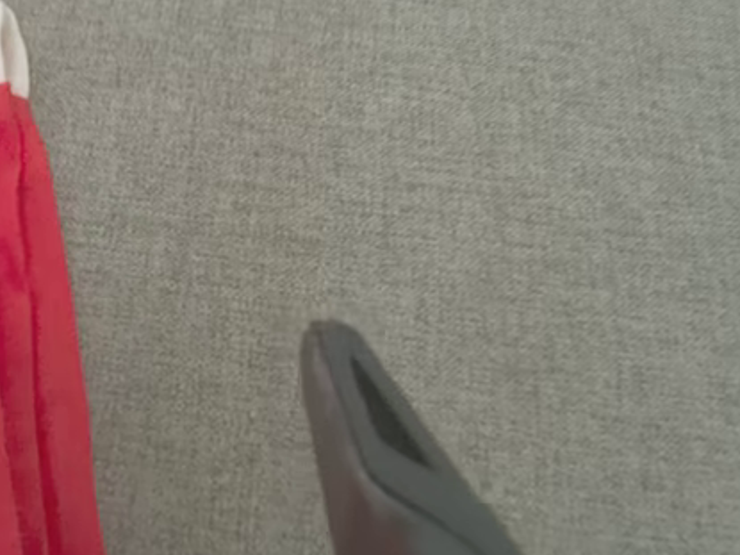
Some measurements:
Operator: Can you tell how far the spot at <109, 297> is from the camera?
Robot: About 145mm
Operator: Can you tell how far the spot at <642, 74> is from the camera?
Robot: About 185mm
Operator: Can you tell how far the spot at <703, 184> is from the camera?
Robot: About 177mm
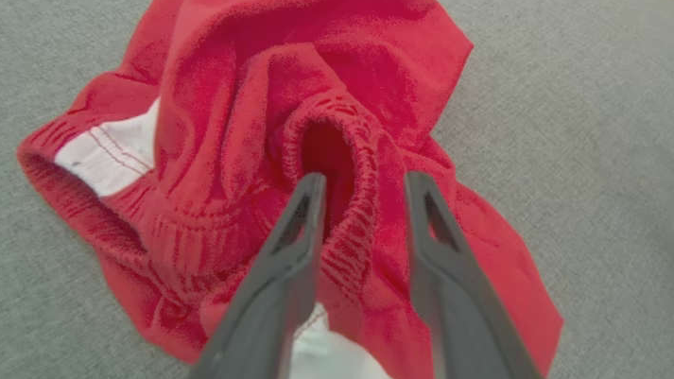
Operator: Can you tell how far the spot at <655, 249> is from the camera?
Robot: About 233mm
Operator: Can you tell how far the spot at <596, 127> is from the camera?
Robot: About 274mm
Operator: Can you tell how far the spot at <587, 299> is from the camera?
Robot: About 205mm
